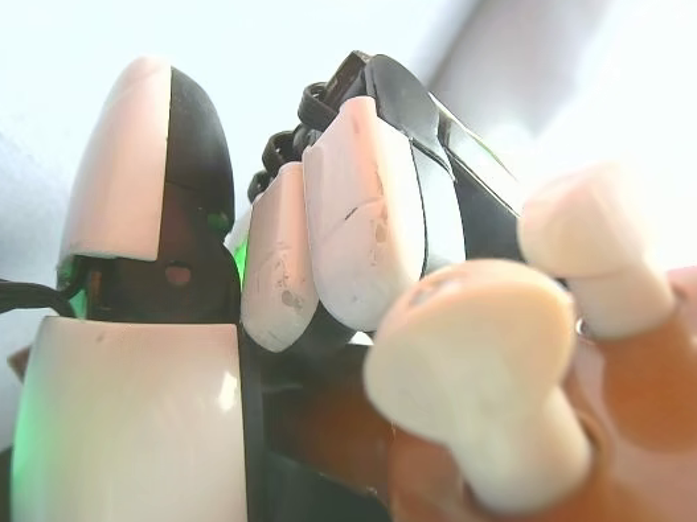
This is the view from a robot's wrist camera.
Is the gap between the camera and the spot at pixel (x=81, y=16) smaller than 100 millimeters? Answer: no
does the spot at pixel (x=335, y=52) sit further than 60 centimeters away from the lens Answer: no
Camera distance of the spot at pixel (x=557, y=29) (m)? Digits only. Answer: 0.336
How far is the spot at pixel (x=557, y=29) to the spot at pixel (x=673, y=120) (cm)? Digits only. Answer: 11.6
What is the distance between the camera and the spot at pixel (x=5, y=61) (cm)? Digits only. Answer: 18.6
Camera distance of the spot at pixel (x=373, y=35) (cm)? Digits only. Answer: 32.4
